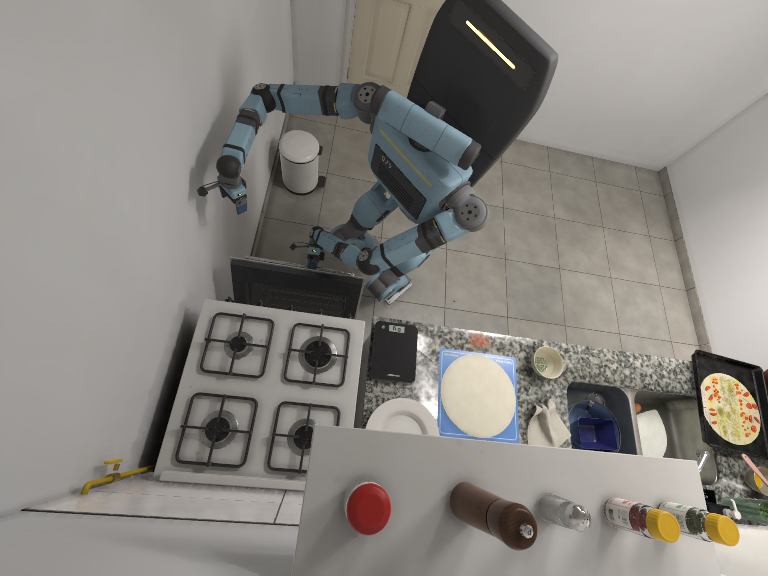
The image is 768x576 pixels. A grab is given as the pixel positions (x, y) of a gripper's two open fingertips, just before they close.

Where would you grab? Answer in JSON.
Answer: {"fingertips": [[647, 497], [648, 545]]}

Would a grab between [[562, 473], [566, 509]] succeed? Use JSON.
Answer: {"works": false, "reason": "finger_hits_object"}

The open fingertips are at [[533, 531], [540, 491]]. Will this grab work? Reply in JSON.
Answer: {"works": false, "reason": "misses"}

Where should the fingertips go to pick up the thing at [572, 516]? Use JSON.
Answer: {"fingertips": [[566, 535], [570, 494]]}

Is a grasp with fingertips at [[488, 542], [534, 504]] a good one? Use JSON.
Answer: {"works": true}

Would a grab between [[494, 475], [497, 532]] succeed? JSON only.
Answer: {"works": false, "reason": "finger_hits_object"}

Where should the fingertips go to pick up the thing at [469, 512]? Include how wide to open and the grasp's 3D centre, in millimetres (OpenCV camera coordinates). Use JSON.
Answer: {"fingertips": [[503, 555], [518, 492]], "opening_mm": 69, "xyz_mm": [151, 279, 432]}

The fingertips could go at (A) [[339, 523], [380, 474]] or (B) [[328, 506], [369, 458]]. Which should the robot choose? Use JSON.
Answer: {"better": "A", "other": "slips"}

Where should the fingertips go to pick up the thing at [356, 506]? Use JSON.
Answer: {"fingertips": [[343, 528], [388, 483]]}

